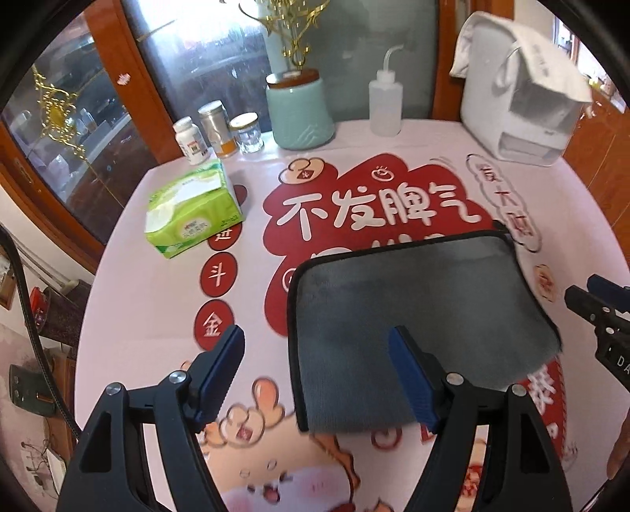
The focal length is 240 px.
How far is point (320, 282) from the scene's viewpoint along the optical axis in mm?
259

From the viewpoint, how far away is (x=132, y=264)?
329 millimetres

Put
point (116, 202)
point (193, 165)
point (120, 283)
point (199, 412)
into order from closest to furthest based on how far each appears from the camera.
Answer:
1. point (199, 412)
2. point (120, 283)
3. point (193, 165)
4. point (116, 202)

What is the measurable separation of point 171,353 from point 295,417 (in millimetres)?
168

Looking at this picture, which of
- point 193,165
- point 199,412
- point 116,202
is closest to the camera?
point 199,412

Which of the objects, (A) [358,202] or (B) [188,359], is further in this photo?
(A) [358,202]

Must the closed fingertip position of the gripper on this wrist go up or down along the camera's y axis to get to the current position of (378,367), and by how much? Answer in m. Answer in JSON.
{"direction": "down", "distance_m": 0.057}

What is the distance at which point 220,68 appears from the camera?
34.1 centimetres

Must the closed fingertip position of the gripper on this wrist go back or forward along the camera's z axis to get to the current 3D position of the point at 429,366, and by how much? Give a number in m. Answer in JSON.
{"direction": "back", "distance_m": 0.052}

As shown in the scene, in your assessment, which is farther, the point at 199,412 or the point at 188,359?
the point at 188,359

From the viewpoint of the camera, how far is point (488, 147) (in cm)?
34.2

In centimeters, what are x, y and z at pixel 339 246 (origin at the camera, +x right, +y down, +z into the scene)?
(3.1, -2.4, 29.1)

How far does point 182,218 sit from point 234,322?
15.0cm

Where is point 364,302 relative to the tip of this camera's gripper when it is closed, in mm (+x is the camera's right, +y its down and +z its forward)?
(52, 1, 110)

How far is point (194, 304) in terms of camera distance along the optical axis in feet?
0.910

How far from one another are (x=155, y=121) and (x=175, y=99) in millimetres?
68

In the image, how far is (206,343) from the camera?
25.0 cm

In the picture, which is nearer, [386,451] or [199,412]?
[199,412]

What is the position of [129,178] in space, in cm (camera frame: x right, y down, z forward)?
(-115.8, -56.0, 112.9)

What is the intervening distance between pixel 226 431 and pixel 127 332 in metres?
0.207

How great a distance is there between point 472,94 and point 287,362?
56.4 cm

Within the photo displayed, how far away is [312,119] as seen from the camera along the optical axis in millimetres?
350

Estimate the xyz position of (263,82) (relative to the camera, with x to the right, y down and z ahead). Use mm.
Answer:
(-102, -378, 386)

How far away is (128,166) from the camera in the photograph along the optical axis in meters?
1.114

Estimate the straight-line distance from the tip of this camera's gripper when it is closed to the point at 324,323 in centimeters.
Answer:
10.7

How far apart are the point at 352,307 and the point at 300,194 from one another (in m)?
0.189

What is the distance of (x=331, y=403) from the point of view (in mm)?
188
